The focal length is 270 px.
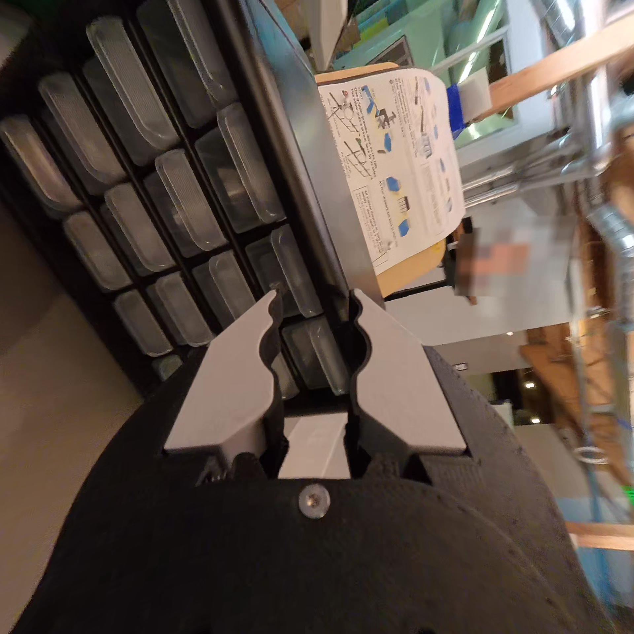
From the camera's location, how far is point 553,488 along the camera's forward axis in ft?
16.226

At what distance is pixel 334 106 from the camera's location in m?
0.382

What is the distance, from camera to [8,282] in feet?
0.605

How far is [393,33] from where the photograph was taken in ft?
12.410

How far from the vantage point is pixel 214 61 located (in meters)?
0.122

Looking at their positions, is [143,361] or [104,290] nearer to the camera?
[104,290]

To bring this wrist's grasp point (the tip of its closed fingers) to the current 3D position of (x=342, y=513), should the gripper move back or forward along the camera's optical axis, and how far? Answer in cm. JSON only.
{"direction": "back", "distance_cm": 10.5}

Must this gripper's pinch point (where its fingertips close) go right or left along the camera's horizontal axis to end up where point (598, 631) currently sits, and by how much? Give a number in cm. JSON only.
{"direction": "right", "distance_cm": 4.1}

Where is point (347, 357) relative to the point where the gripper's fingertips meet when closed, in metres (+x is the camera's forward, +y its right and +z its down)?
(0.010, 0.018, 0.039)

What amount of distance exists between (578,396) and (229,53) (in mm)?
7063

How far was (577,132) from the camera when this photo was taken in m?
2.369

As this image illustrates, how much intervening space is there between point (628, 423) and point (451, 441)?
15.161ft

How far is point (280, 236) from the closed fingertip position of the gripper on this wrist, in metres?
0.036

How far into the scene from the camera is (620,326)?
2686mm

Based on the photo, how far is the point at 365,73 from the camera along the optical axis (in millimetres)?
400

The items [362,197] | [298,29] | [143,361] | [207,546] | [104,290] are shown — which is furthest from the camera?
[298,29]

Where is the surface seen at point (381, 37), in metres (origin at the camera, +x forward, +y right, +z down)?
(3.776, 0.912, -3.972)

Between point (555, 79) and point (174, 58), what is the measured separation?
10.029ft

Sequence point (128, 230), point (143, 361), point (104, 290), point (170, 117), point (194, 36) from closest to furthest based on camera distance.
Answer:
point (194, 36) < point (170, 117) < point (128, 230) < point (104, 290) < point (143, 361)

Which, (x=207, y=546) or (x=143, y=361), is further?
(x=143, y=361)

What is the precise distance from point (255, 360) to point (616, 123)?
11.694ft

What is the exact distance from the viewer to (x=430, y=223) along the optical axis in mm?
498

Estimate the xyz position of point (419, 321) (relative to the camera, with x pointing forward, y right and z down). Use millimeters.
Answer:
(4746, 1835, 80)

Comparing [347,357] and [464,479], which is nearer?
[464,479]

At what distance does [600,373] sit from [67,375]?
6.280m

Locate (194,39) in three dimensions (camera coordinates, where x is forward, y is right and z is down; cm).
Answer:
(11.9, -5.5, -12.4)

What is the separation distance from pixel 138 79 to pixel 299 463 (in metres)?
0.394
